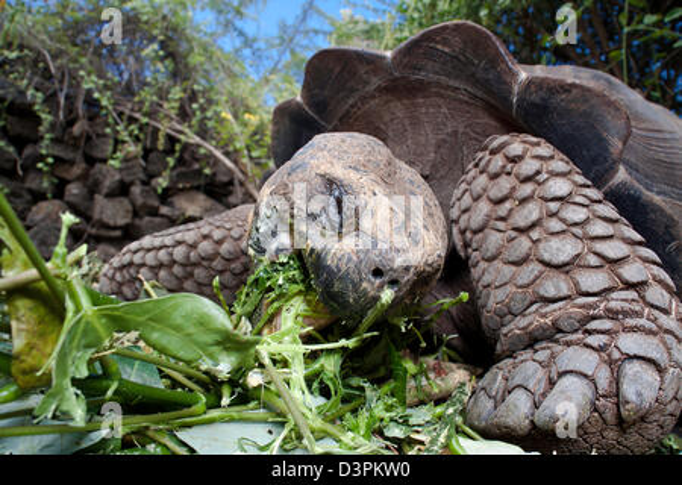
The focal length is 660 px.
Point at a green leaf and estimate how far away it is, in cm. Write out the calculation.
Position in the image: (158, 329)
Edges: (53, 359), (258, 338)
Span in the image = sqrt((258 - 53)^2 + (359 - 338)^2) = 206 px
Physical span: about 14.8 cm
Depth = focal length * physical span / span in the image = 660 * 14.8 / 206 = 47.4 cm
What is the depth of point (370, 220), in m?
0.66
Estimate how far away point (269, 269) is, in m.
0.71
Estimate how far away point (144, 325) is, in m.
0.48
